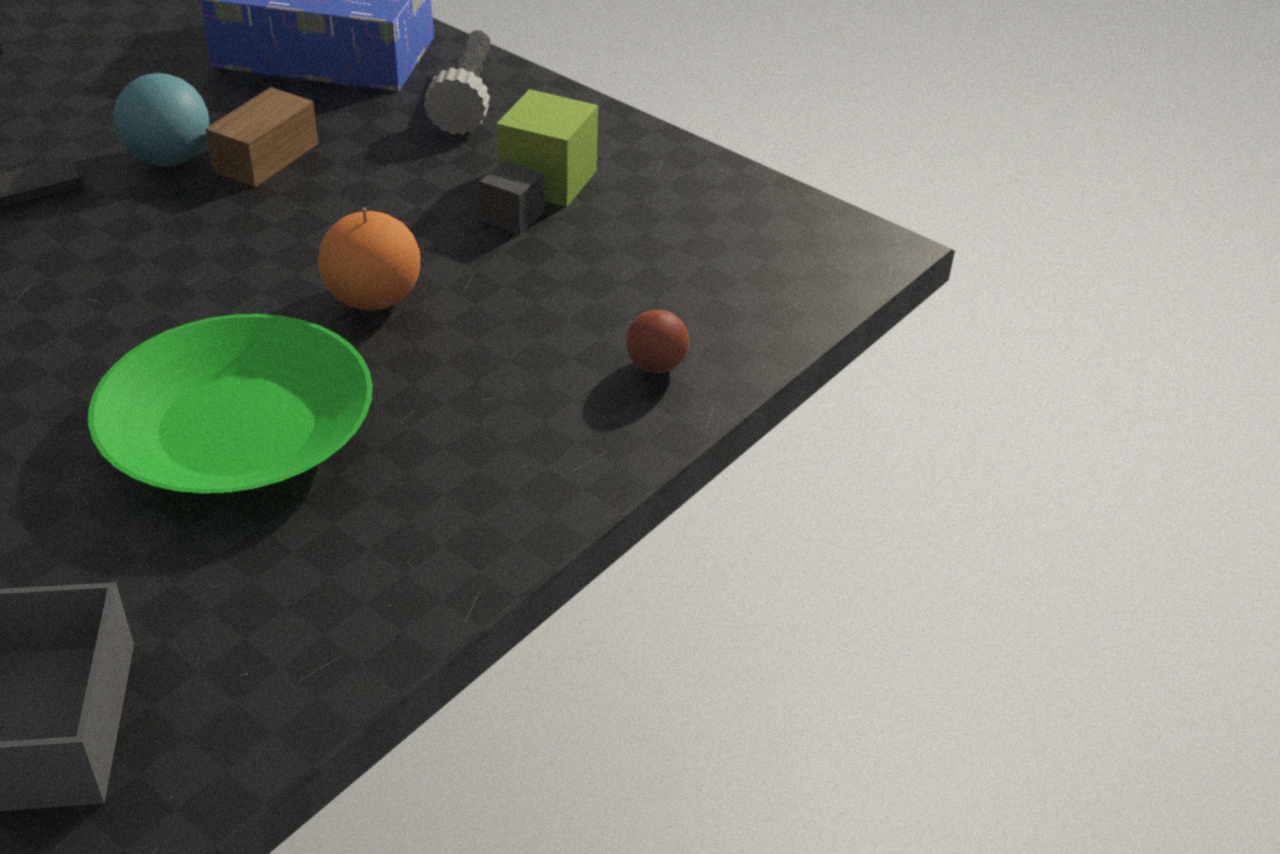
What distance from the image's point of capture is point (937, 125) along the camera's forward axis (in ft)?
8.720

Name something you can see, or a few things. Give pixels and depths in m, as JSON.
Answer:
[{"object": "bolt", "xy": [461, 89], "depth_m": 1.112}, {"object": "block", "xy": [262, 136], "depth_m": 1.058}]

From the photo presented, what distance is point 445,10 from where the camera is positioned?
9.619ft

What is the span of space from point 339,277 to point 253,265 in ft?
0.333

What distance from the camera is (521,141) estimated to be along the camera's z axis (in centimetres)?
104.6

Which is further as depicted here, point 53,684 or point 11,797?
point 53,684

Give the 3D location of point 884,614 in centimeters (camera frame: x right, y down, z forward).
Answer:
(29.5, 22.7, 176.2)

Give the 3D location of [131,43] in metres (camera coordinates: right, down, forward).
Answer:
(-0.429, -0.323, 1.230)

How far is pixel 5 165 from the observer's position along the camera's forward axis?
1080mm

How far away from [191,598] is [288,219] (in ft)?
1.184

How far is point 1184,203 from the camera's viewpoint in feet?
8.165

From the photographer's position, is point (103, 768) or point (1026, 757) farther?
point (1026, 757)

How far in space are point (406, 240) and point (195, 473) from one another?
20.8 centimetres

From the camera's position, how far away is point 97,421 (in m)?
0.837

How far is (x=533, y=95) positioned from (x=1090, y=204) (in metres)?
1.638

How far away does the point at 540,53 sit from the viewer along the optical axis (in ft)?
9.217

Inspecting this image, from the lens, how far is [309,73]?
3.902 ft

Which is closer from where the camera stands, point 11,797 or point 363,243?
point 11,797
